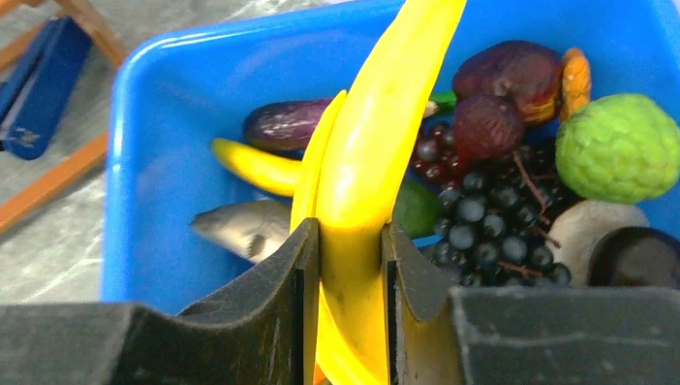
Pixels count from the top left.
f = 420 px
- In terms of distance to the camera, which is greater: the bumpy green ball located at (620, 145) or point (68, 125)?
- point (68, 125)
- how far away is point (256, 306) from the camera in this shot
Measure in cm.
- roughly 7.7 cm
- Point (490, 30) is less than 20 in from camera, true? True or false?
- true
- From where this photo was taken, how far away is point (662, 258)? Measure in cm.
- roughly 24.3 cm
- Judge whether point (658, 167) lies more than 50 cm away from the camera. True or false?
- false
